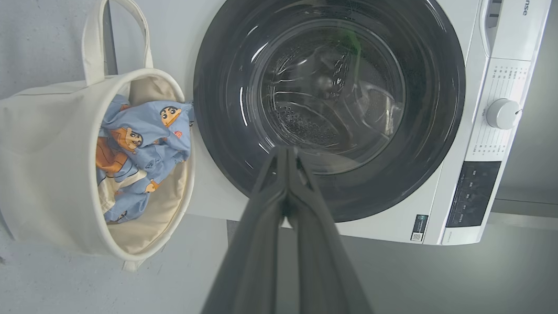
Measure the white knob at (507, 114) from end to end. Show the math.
True span ≈ 6.2 cm
Edge pixels: (488, 109), (519, 118)
Apparent span = √((519 − 488)² + (118 − 109)²) = 32 px
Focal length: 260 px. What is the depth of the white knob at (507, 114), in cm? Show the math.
Depth = focal length × true span / apparent span = 260 × 6.2 / 32 = 50.4 cm
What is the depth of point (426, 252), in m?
1.302
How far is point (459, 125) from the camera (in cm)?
51.2
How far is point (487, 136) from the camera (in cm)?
55.5
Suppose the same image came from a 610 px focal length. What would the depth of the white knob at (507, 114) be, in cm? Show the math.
Depth = focal length × true span / apparent span = 610 × 6.2 / 32 = 118.2 cm
